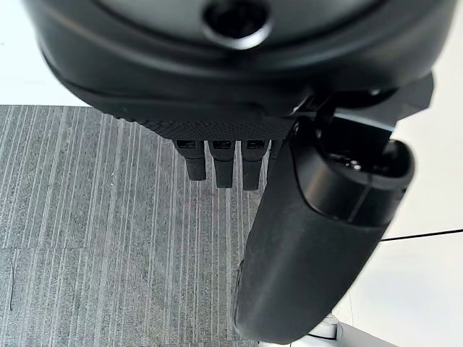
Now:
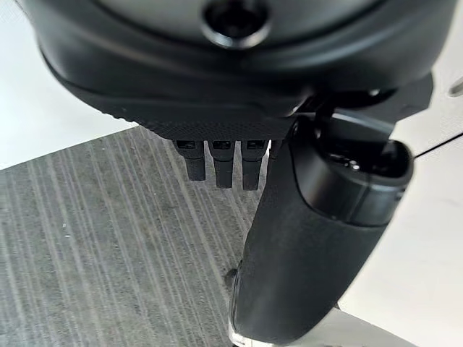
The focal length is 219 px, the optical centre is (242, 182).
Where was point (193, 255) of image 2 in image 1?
[213, 245]
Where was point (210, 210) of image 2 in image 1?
[243, 209]
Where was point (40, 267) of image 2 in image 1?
[76, 202]
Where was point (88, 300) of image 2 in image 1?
[106, 248]
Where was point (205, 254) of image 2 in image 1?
[224, 249]
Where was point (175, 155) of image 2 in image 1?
hidden
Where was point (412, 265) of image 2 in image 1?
[441, 333]
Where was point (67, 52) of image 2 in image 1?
on the gripper
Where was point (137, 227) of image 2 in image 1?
[173, 200]
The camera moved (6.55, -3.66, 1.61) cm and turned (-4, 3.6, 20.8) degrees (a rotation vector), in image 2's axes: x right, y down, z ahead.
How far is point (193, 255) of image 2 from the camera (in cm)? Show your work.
In image 1: (213, 245)
Lens distortion: small
Without the rotation = (213, 245) rotated by (4, -3.6, -20.8) degrees = (221, 238)
Disparity in x = 221 - 193 = 28 px
Pixels from centre = 221 - 242 = -21 px
Depth = (focal length * move right - pixels from centre * move ahead) / disparity = (219 * 6.55 - (-21) * 1.61) / 28 = (1434.45 - (-33.81)) / 28 = 1468.26 / 28 = 52.4 cm
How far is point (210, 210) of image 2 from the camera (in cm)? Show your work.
In image 1: (243, 209)
Lens distortion: small
Without the rotation = (243, 209) rotated by (4, -3.6, -20.8) degrees = (236, 194)
Disparity in x = 236 - 210 = 26 px
Pixels from centre = 236 - 242 = -6 px
Depth = (focal length * move right - pixels from centre * move ahead) / disparity = (219 * 6.55 - (-6) * 1.61) / 26 = (1434.45 - (-9.66)) / 26 = 1444.11 / 26 = 55.5 cm
